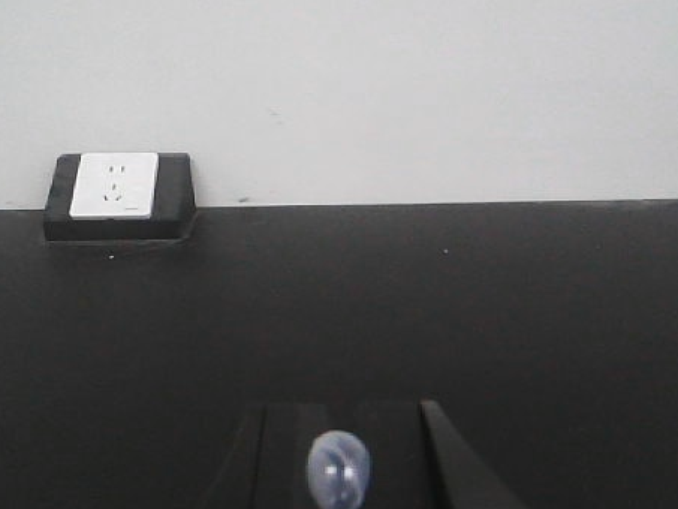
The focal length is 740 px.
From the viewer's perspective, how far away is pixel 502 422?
50.3 centimetres

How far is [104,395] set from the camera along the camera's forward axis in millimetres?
538

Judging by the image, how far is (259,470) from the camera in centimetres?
10.1

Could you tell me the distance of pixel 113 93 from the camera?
2.625 feet

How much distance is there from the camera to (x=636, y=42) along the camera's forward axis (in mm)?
769

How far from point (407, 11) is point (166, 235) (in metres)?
0.340

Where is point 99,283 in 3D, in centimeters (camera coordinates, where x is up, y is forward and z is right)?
(-2.8, 69.4, -22.3)

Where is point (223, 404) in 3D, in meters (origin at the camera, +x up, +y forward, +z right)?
(-0.107, 0.525, -0.081)

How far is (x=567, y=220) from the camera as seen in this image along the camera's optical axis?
0.797 metres

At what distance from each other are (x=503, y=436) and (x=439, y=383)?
2.66 inches

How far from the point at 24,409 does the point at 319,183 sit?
1.375 ft

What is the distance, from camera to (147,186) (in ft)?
2.609

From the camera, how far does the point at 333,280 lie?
688 millimetres

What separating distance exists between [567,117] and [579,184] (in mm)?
80

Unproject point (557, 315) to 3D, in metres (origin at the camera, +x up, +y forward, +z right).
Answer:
(-0.052, 0.626, 0.185)

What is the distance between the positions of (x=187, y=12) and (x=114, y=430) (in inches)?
17.75

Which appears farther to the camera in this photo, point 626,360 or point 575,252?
point 575,252

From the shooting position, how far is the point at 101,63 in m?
0.787

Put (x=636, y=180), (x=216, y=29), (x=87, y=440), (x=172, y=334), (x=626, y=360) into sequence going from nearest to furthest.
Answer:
(x=87, y=440) < (x=626, y=360) < (x=172, y=334) < (x=216, y=29) < (x=636, y=180)

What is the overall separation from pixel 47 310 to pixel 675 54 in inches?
26.27

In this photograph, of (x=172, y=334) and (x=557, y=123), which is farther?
(x=557, y=123)

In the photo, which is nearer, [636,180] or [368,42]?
[368,42]

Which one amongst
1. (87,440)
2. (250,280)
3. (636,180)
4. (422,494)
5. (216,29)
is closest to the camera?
(422,494)
